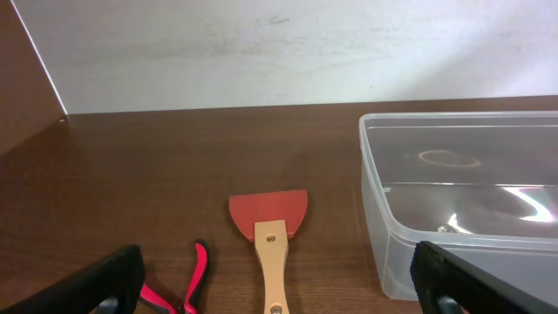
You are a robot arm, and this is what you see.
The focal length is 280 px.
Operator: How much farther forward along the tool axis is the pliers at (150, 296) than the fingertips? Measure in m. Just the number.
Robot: 0.101
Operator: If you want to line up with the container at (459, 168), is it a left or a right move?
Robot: right
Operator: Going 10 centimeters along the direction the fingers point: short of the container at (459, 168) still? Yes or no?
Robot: Yes
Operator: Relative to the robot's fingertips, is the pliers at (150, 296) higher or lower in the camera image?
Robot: Lower
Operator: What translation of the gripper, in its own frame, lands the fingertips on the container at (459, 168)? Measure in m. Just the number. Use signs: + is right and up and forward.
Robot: [0.221, -0.091, 0.233]
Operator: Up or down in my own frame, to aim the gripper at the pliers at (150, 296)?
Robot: down
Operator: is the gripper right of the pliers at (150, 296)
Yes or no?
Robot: Yes
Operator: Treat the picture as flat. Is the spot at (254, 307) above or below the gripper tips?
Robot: Below
